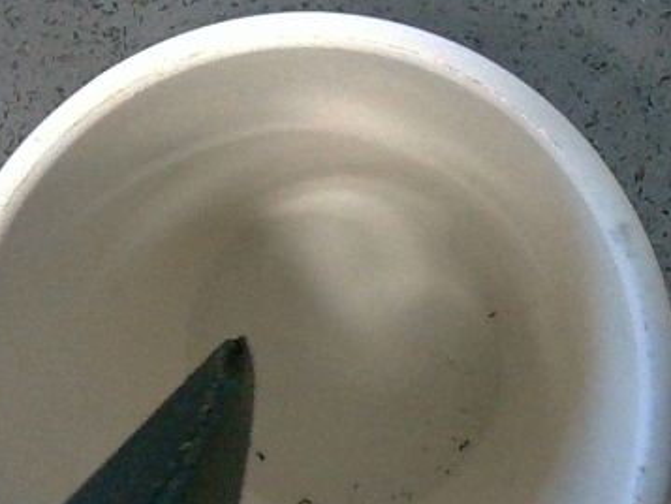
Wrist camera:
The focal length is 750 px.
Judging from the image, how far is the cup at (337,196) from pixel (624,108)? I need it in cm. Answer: It comes to 7.7 centimeters.
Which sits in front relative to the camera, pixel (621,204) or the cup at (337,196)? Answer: Pixel (621,204) is nearer the lens.
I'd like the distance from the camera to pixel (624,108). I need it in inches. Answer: Maybe 7.1 inches.
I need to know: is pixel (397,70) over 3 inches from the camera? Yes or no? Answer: Yes
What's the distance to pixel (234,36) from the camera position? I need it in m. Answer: About 0.101 meters.
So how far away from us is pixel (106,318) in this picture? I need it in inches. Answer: The camera is 5.1 inches from pixel (106,318).
